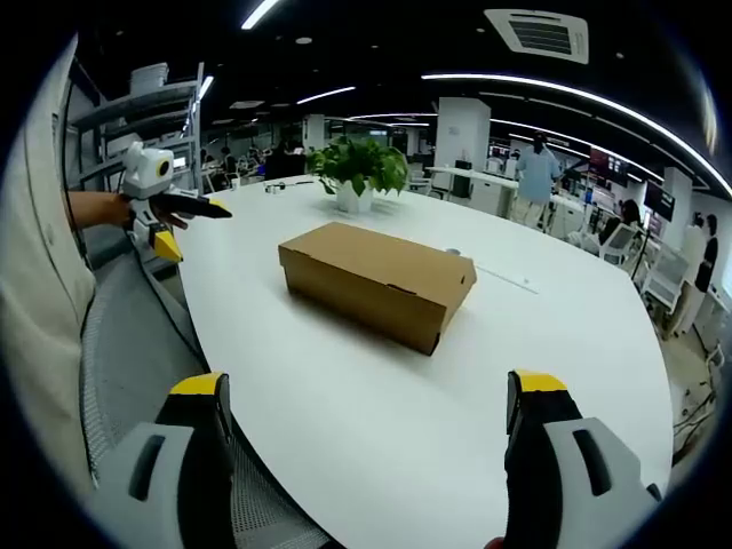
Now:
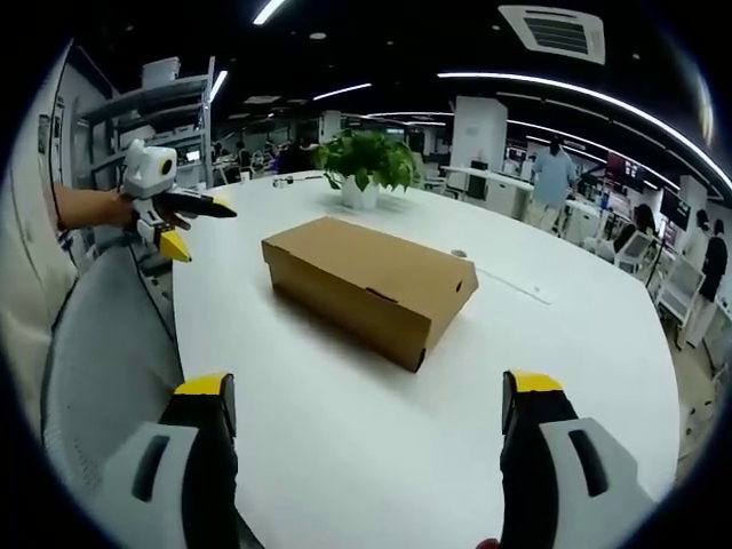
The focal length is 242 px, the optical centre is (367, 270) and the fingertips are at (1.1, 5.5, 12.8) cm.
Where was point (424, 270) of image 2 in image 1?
[432, 267]
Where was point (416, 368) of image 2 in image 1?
[431, 352]
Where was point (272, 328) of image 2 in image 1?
[290, 326]
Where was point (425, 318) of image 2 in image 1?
[441, 306]
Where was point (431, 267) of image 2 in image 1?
[437, 264]
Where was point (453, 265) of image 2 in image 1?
[456, 262]
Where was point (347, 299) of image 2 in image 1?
[364, 295]
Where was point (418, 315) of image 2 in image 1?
[434, 303]
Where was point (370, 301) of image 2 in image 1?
[387, 295]
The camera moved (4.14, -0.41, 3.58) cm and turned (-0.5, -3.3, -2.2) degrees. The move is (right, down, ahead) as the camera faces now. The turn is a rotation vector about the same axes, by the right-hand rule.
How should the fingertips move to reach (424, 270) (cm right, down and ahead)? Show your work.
Same point in image 1: (432, 267)
Lens distortion: small
Corrected for the turn = (432, 267) rotated by (0.5, 3.3, 2.2) degrees = (447, 268)
Disparity in x = 447 - 424 = 23 px
Pixels from centre = 447 - 367 = 80 px
Depth = (focal length × move right - pixels from centre × move ahead) / disparity = (242 × 4.14 - 80 × 3.58) / 23 = (1001.88 - 286.4) / 23 = 715.48 / 23 = 31.1 cm
Right of the camera ≈ 7.5 cm
Down from the camera ≈ 0.0 cm
From the fingertips = (right, down, depth) - fingertips = (7.5, 0.0, 31.1) - (1.1, 5.5, 12.8) = (6.4, -5.5, 18.3) cm
Between the fingers? no
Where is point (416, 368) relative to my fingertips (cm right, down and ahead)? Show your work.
Same point in image 1: (431, 352)
Lens distortion: small
Corrected for the turn = (431, 352) rotated by (0.5, 3.3, 2.2) degrees = (443, 354)
Disparity in x = 443 - 416 = 27 px
Pixels from centre = 443 - 367 = 76 px
Depth = (focal length × move right - pixels from centre × move ahead) / disparity = (242 × 4.14 - 76 × 3.58) / 27 = (1001.88 - 272.08) / 27 = 729.8 / 27 = 27.0 cm
Right of the camera ≈ 6.0 cm
Down from the camera ≈ 11.9 cm
From the fingertips = (right, down, depth) - fingertips = (6.0, 11.9, 27.0) - (1.1, 5.5, 12.8) = (4.9, 6.4, 14.2) cm
Between the fingers? no
